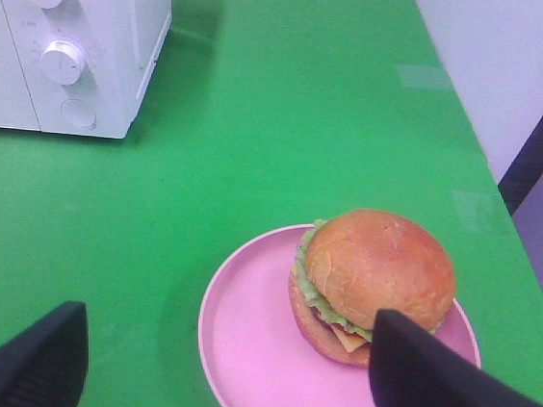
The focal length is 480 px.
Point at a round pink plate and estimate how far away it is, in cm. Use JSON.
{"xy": [254, 371], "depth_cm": 36.5}
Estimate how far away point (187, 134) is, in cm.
54.9
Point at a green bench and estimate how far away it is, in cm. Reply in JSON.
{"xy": [312, 125], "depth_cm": 56.9}
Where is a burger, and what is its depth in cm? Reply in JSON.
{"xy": [371, 282], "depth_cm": 31.1}
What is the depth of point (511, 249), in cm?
46.1
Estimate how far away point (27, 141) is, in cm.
52.8
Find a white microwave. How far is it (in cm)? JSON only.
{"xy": [42, 68], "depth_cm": 44.0}
